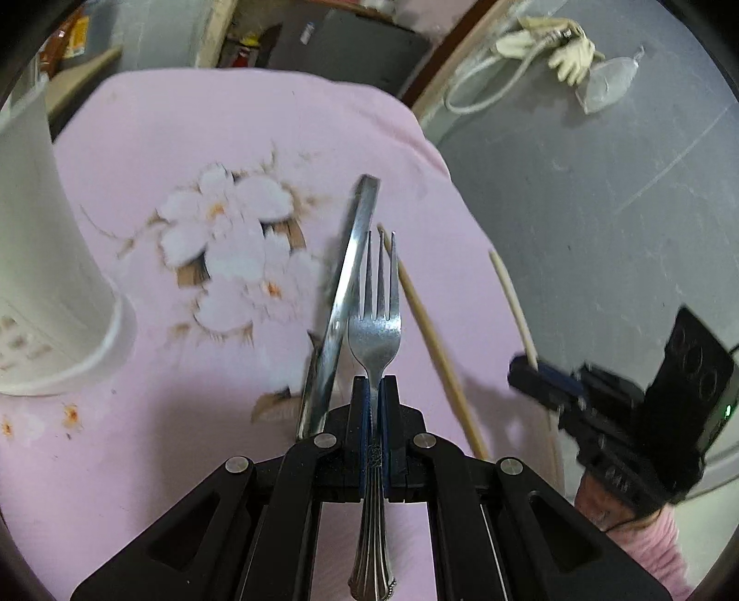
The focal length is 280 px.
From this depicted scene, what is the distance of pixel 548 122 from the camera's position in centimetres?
55.8

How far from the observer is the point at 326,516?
0.13 meters

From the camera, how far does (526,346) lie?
269 millimetres

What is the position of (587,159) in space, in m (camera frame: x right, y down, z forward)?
(0.569, -0.402, 0.501)

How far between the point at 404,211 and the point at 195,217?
0.643 feet

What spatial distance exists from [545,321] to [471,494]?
819 millimetres

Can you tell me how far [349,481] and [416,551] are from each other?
0.14m

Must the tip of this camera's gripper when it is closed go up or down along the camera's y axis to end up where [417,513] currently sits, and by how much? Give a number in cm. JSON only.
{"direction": "down", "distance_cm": 10.1}

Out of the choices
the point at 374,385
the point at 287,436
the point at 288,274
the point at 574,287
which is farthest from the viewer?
the point at 574,287

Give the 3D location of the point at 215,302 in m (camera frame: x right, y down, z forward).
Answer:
(-0.095, -0.006, 0.154)

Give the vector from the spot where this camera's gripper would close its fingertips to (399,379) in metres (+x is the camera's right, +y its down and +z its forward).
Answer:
(0.020, 0.013, 0.064)

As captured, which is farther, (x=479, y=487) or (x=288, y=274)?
(x=288, y=274)

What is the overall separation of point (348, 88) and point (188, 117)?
0.859 feet

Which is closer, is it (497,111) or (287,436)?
(287,436)

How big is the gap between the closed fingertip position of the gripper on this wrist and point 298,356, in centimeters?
5.6

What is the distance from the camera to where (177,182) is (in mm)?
173

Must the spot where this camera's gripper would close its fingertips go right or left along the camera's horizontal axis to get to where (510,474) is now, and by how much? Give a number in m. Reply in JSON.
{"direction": "right", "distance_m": 0.039}

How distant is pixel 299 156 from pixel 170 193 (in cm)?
13.2

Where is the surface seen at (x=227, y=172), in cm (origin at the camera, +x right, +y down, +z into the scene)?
(-12.2, -11.8, 19.8)

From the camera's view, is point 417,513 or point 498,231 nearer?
point 417,513

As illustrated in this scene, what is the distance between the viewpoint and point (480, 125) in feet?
2.47

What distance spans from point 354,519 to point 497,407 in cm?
15.5

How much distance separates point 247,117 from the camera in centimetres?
23.6

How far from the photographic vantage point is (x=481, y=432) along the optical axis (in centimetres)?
20.4

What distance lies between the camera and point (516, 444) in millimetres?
217

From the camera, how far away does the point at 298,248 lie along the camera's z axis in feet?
0.67

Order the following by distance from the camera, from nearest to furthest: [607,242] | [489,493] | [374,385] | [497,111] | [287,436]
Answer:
[489,493], [374,385], [287,436], [607,242], [497,111]
